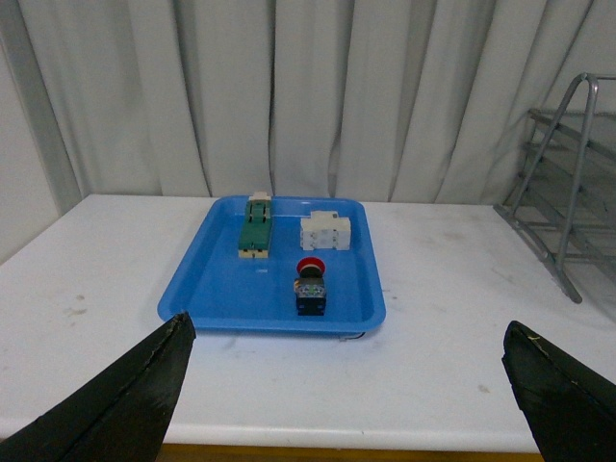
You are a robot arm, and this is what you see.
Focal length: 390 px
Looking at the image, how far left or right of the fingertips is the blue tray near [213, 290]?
13.3 centimetres to the left

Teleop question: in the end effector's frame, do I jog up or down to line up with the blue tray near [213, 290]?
down

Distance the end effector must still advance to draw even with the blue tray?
32.8 centimetres

